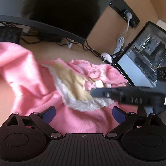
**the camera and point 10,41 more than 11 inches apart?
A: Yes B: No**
B: No

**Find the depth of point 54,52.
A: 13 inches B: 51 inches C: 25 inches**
A: 13 inches

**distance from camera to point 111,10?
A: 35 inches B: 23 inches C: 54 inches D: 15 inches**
D: 15 inches

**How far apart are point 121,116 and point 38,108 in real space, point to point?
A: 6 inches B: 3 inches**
A: 6 inches

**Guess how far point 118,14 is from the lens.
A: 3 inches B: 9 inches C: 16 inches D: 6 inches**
C: 16 inches

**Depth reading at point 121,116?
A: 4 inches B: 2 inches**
A: 4 inches

